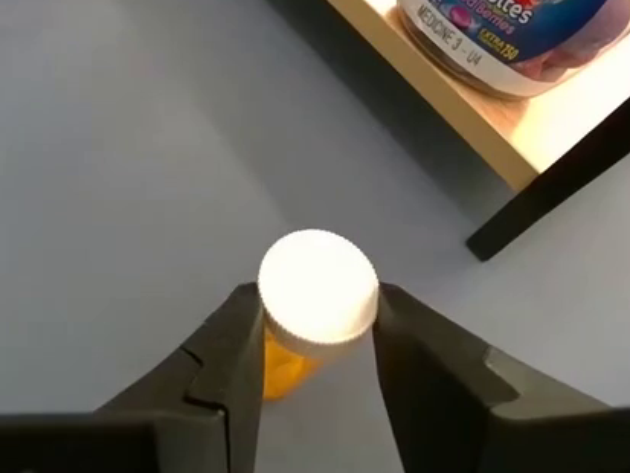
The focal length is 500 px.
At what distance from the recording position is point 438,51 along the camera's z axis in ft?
0.546

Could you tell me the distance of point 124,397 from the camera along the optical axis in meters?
0.061

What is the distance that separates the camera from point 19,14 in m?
0.194

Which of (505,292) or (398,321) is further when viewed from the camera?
(505,292)

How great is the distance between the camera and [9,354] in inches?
5.31

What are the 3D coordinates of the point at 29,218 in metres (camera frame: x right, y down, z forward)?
(-0.092, -0.006, 0.155)

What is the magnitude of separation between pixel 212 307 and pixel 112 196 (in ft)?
0.173

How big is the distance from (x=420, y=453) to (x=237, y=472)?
3.2 cm

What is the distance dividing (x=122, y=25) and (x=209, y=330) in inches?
6.93

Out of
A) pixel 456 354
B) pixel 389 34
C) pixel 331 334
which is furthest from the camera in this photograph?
pixel 389 34

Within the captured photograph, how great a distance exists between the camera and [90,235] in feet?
0.518

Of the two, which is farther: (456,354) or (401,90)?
(401,90)

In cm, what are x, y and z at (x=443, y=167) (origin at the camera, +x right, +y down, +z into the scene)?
(5.4, -2.9, 21.4)

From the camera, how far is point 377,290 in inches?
4.10

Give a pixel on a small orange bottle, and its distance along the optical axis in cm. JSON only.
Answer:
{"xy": [310, 310], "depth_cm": 9.9}

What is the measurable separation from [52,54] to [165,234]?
9.2 centimetres

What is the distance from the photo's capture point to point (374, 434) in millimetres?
152

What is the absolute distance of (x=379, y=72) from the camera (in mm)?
232
